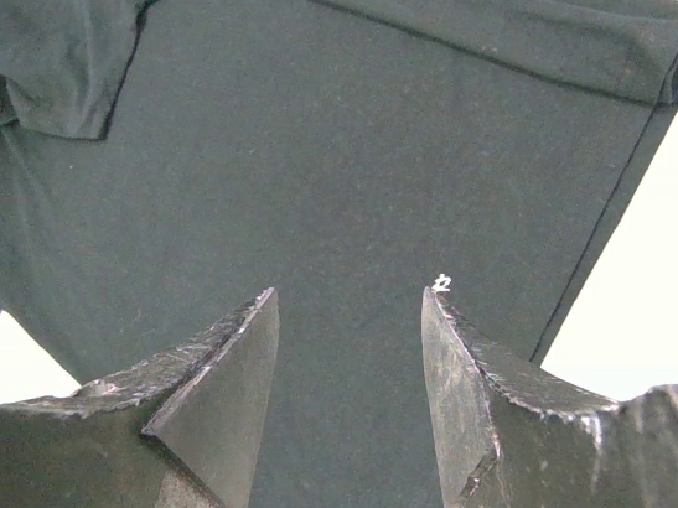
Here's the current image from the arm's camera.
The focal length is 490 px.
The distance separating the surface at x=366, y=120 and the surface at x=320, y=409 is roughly one hundred ninety-seven millimetres.
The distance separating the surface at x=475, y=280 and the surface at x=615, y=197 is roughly ninety-three millimetres.
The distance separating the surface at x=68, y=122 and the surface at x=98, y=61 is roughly sixty-one millimetres.
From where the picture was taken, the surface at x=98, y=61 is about four hundred twenty-four millimetres away.
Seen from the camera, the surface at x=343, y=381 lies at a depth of three hundred twenty-four millimetres.
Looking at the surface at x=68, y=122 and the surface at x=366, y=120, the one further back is the surface at x=68, y=122.
